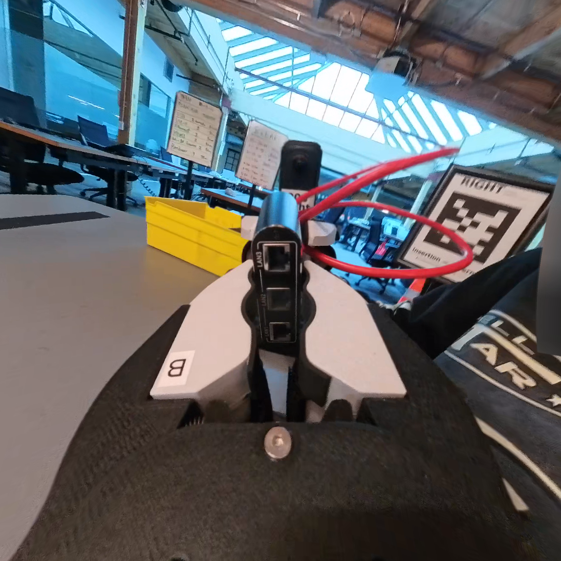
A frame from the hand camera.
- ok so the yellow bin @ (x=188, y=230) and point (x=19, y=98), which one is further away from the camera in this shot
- Point (x=19, y=98) sits farther back.
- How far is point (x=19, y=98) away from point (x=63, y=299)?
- Roughly 322.9 cm.
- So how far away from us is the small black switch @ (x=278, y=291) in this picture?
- The camera is 11.8 cm from the small black switch @ (x=278, y=291).
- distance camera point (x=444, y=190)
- 64.8 cm or so.
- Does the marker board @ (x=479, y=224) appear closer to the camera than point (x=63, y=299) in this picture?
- Nope
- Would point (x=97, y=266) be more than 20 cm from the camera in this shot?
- Yep
